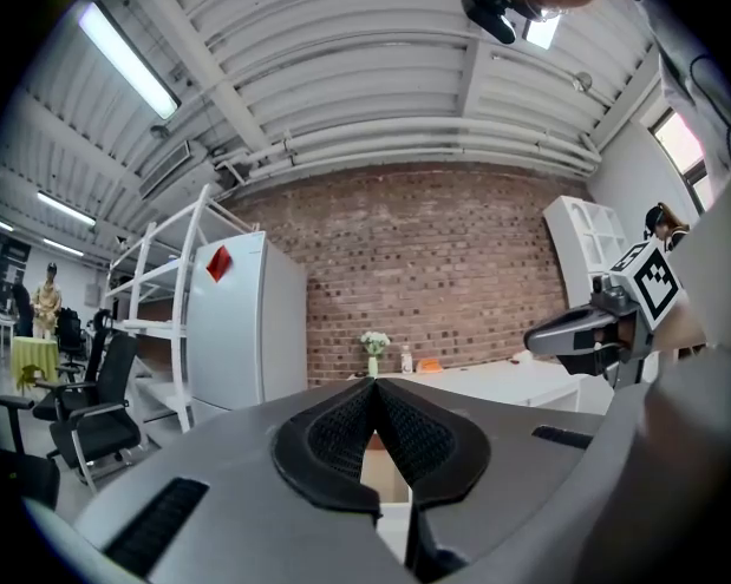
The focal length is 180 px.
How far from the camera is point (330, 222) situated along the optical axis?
142.9 centimetres

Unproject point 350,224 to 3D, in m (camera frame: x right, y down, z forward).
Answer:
(-0.126, -0.548, 1.399)

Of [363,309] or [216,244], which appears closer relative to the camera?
[216,244]

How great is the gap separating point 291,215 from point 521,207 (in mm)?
2124

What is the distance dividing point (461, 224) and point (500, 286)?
1.852 ft

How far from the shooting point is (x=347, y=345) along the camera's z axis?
4.021 feet

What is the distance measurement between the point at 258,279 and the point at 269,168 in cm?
132.7

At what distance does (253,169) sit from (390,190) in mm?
1352

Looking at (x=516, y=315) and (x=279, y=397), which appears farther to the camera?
(x=516, y=315)

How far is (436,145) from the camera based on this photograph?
4.092 ft

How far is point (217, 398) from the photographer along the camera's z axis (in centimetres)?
64.5

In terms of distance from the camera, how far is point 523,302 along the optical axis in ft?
3.59

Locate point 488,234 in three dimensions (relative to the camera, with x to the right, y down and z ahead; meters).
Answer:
(0.980, -0.464, 1.225)

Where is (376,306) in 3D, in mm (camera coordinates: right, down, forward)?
(75, 100, 1249)

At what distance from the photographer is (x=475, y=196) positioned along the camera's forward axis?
1299mm

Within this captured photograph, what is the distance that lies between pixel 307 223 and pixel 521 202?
77.62 inches

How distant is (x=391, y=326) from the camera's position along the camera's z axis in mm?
1209

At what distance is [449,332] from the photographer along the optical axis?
45.09 inches

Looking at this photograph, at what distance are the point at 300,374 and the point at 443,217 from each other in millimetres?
1554

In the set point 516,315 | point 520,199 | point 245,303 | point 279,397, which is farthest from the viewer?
point 520,199

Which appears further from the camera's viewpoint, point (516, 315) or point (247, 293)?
point (516, 315)

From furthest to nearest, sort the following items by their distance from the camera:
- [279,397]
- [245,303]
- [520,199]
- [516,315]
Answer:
[520,199] → [516,315] → [279,397] → [245,303]

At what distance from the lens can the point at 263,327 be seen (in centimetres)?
75.3
